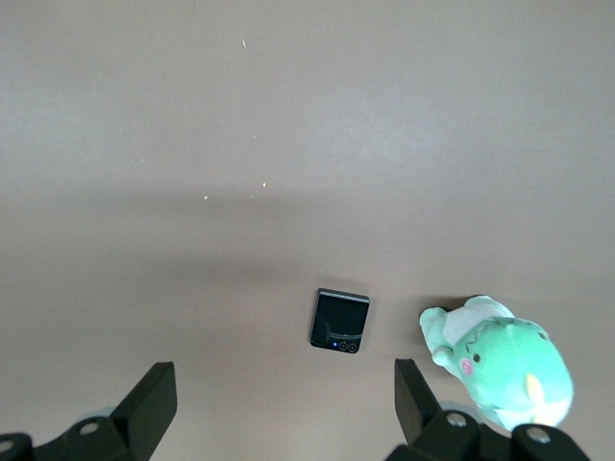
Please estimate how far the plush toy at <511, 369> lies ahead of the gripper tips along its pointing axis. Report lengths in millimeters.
168 mm more.
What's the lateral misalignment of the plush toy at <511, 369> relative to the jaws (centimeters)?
Maybe 20.0 cm to the right.
